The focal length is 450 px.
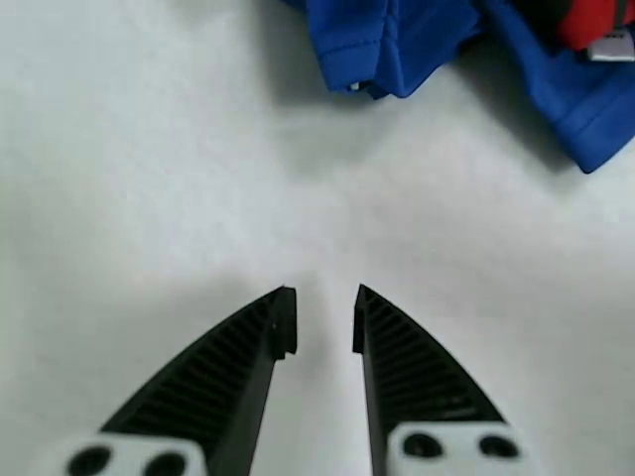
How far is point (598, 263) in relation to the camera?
0.521 feet

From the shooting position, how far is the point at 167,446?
7.6 centimetres

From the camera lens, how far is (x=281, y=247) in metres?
0.164

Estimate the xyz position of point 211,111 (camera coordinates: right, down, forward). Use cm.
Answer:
(-3.6, -4.5, 16.9)

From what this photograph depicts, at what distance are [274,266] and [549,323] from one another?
0.098 metres

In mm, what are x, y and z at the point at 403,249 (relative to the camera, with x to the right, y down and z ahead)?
(35, 6, 162)

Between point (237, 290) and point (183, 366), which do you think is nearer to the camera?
point (183, 366)

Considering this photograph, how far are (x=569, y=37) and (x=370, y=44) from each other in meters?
0.069

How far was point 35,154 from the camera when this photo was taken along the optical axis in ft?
0.553

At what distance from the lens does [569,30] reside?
149 mm

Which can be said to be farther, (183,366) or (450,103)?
(450,103)

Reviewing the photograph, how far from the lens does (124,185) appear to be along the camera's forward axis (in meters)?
0.167

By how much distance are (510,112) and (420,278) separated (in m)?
0.069

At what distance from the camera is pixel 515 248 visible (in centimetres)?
16.1

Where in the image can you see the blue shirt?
(397, 41)

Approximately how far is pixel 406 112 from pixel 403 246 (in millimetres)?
50

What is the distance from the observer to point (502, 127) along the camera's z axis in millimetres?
165
